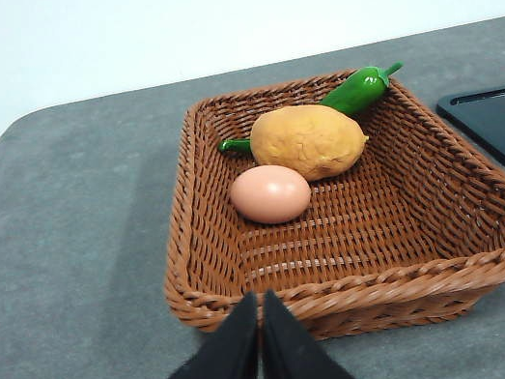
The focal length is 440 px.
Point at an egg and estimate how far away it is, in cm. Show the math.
Location: (266, 193)
Opposite edges: (230, 194), (310, 194)
Span in pixels = 310 - 230 = 80 px
True span ≈ 5.9 cm
Distance = focal length * true span / span in pixels = 440 * 5.9 / 80 = 32.5 cm
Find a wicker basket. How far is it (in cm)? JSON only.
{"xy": [402, 239], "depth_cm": 30.0}
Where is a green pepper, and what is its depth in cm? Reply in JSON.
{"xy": [367, 84], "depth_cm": 38.4}
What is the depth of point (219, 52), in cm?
69.6
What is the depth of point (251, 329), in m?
0.100
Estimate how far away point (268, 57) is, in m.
0.714
